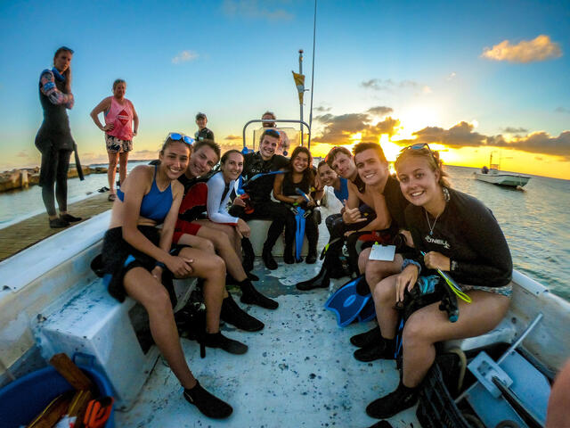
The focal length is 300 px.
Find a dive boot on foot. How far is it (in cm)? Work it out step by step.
Location: (393, 402)
Opposite edges: (367, 414), (417, 390)
Size in the image = sqrt((417 - 367)^2 + (414 - 390)^2) = 55 px
Real size: about 22.0 cm
Depth = focal length * real size / size in the image = 300 * 22.0 / 55 = 120.0 cm
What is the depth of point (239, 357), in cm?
149.6
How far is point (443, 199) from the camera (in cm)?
127.0
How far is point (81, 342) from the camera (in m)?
1.099
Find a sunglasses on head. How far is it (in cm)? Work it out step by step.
Location: (419, 148)
Opposite edges: (408, 145), (438, 161)
Size in the image = sqrt((438 - 408)^2 + (161 - 145)^2) = 34 px
Real size: about 14.6 cm
Depth = focal length * real size / size in the image = 300 * 14.6 / 34 = 128.8 cm
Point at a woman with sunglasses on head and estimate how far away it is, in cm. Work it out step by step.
Location: (155, 257)
Opposite edges: (139, 166), (206, 415)
Size in the image = sqrt((206 - 139)^2 + (415 - 166)^2) = 258 px
Real size: about 121.8 cm
Depth = focal length * real size / size in the image = 300 * 121.8 / 258 = 141.6 cm
